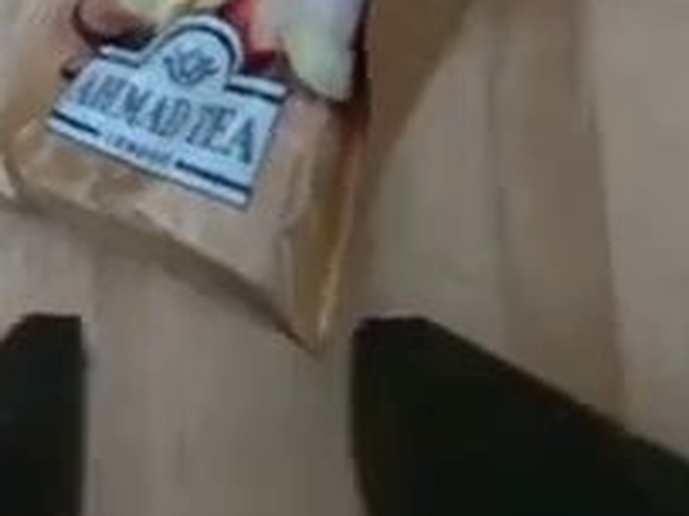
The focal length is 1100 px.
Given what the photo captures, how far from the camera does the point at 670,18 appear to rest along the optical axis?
104 millimetres

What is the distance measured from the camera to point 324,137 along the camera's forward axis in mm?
110

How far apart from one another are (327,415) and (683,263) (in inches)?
1.35

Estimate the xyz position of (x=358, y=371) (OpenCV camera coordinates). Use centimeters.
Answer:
(0.1, 1.0, 10.4)

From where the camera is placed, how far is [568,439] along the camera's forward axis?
79mm

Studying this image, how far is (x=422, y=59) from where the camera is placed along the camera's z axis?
10.8cm

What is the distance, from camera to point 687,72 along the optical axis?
102 millimetres

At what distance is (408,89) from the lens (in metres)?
0.108

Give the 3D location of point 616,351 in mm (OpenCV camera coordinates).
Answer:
(22, 7, 100)

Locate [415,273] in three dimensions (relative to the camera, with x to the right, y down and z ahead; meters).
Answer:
(0.006, 0.001, 0.106)

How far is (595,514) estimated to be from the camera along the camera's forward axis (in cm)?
7.0

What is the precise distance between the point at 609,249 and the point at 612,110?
0.013 m

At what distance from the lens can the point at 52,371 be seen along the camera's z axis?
83 millimetres

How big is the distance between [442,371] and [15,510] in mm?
38

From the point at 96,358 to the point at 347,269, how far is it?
2.8 centimetres

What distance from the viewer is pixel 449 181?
106 mm
